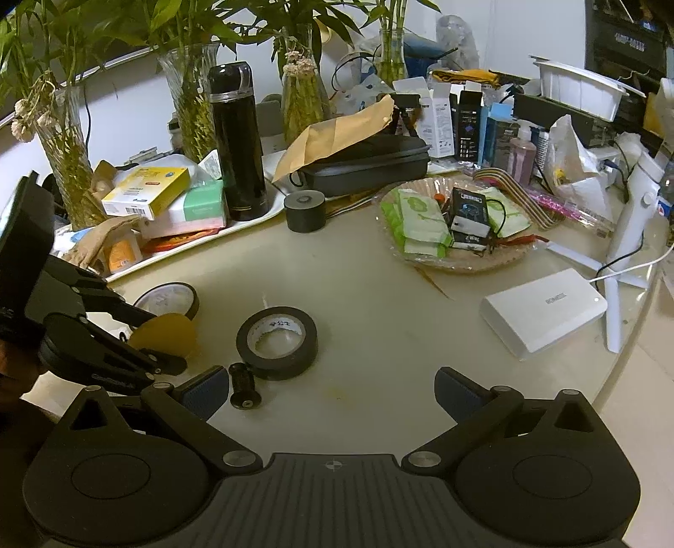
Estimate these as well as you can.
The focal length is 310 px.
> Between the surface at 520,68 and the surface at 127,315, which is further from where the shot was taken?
Probably the surface at 520,68.
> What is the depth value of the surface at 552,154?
Somewhere near 0.427 m.
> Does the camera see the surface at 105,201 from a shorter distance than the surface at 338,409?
no
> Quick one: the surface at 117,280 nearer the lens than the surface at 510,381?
no
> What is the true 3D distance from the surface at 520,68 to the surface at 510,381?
Looks like 1.284 m.
